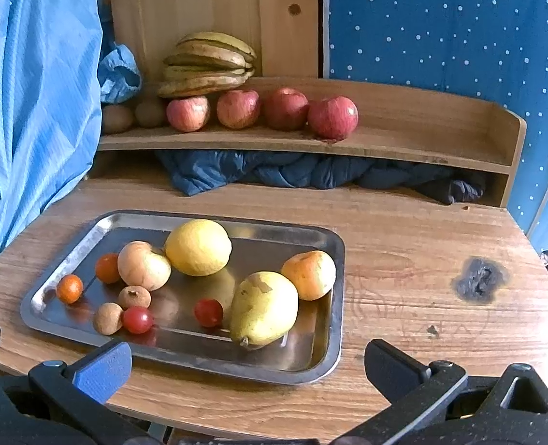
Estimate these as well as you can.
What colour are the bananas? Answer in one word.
Yellow
distance camera the shelf near (412, 139)
(Unit: millimetres)
The shelf near (412, 139) sits 505 mm from the camera.
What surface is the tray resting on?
A wooden tabletop
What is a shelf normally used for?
It is used for storing or displaying things.
Tell me the distance from the viewpoint to the spot at (417, 170). (Unit: millimetres)
The estimated depth of the spot at (417, 170) from the camera is 493 mm.
